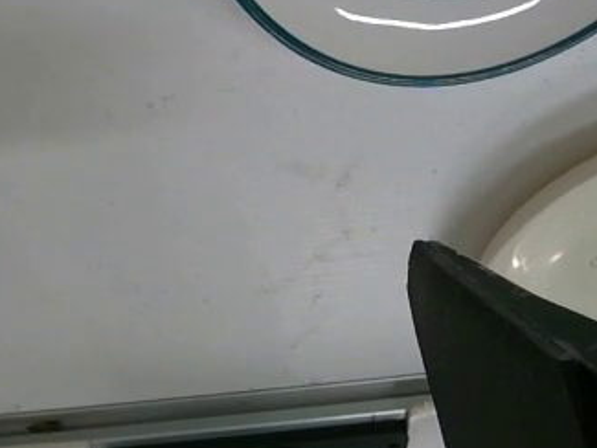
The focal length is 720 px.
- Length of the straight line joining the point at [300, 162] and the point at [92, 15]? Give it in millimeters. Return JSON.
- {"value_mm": 111}
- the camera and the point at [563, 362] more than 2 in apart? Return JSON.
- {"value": true}
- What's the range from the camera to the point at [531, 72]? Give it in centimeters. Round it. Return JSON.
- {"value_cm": 31}
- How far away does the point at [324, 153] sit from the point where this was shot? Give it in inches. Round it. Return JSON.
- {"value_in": 13}
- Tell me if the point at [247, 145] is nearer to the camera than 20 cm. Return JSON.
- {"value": false}
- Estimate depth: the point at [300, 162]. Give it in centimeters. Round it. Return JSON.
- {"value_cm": 32}
